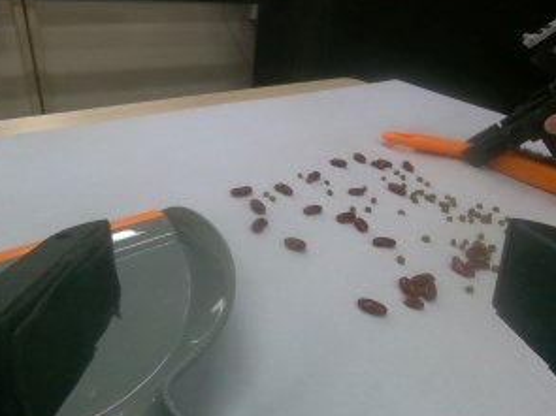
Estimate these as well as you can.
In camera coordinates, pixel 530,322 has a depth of 8.4 centimetres.
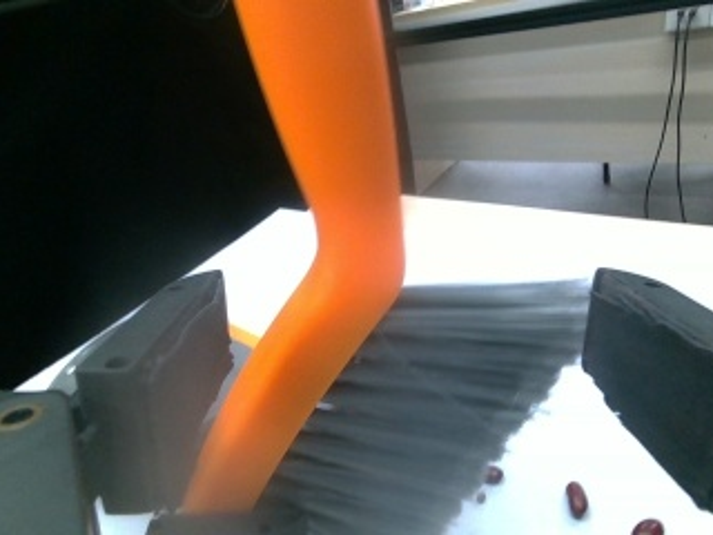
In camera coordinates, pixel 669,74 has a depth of 116.1 centimetres.
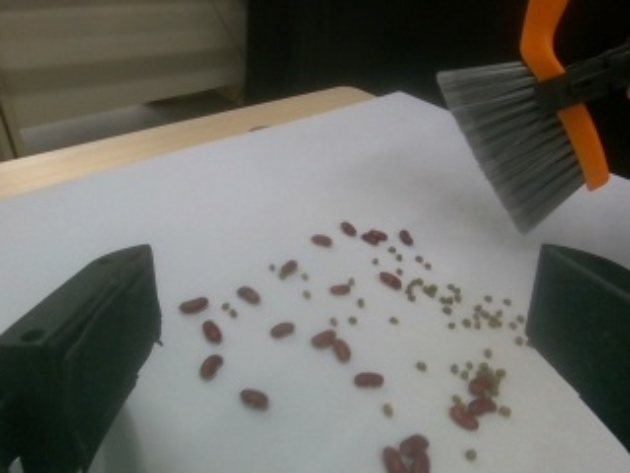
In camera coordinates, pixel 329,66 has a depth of 142.1 centimetres.
